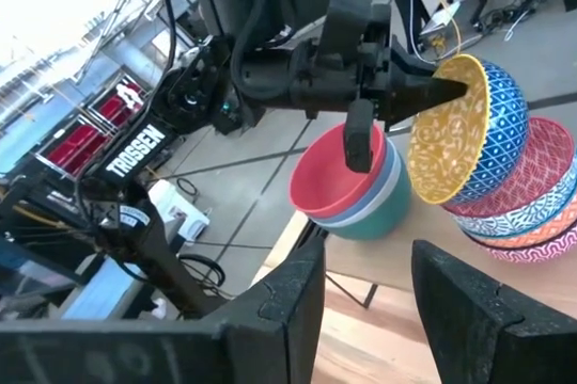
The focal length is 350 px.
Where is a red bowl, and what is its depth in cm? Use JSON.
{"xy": [547, 158], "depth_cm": 28.0}
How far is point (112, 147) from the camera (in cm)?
38.8
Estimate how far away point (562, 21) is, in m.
2.195
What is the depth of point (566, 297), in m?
0.305
